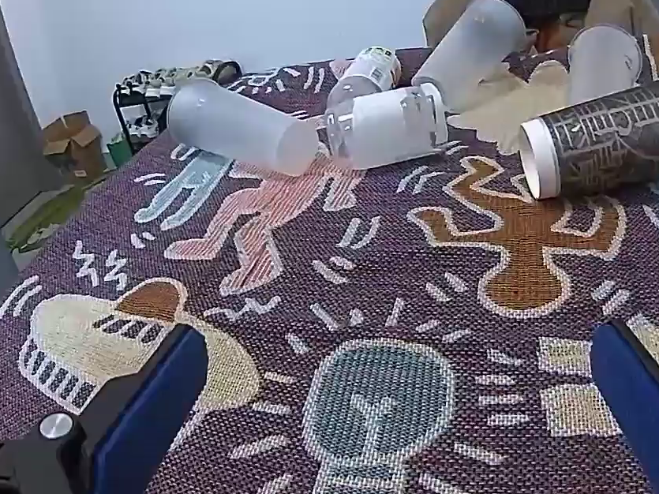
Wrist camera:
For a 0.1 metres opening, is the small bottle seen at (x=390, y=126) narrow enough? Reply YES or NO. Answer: YES
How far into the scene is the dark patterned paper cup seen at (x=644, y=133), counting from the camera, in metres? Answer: Maybe 0.323 metres.
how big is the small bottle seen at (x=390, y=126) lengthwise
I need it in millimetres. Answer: around 112 millimetres
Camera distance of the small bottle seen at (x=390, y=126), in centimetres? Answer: Its depth is about 42.8 centimetres.
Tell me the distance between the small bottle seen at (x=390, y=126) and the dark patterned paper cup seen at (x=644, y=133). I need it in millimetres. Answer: Best guess: 216 millimetres.
